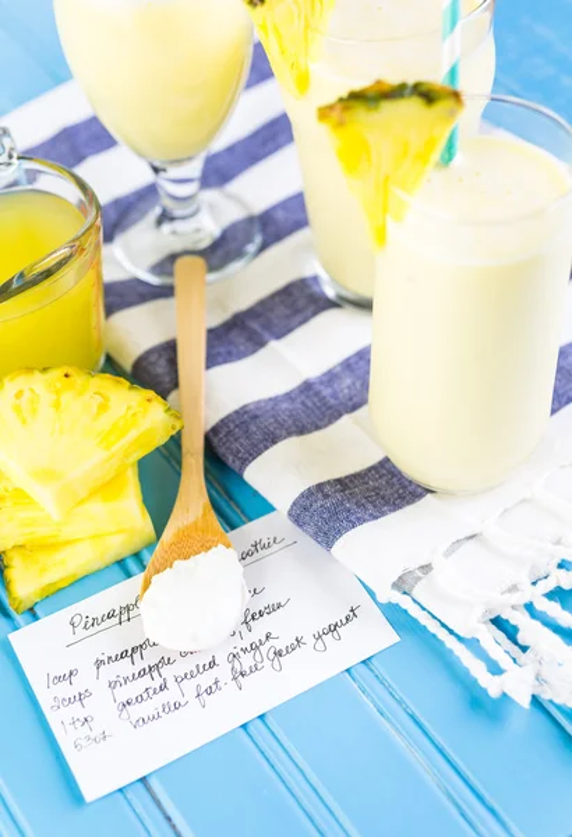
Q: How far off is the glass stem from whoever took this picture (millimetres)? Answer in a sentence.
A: The depth is 777 millimeters.
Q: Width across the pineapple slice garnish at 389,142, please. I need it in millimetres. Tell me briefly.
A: Roughly 55 millimeters.
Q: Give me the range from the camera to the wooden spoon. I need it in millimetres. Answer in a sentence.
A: It's roughly 692 millimeters from the lens.
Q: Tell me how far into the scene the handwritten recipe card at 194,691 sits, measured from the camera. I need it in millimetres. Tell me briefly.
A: Looks like 615 millimeters.
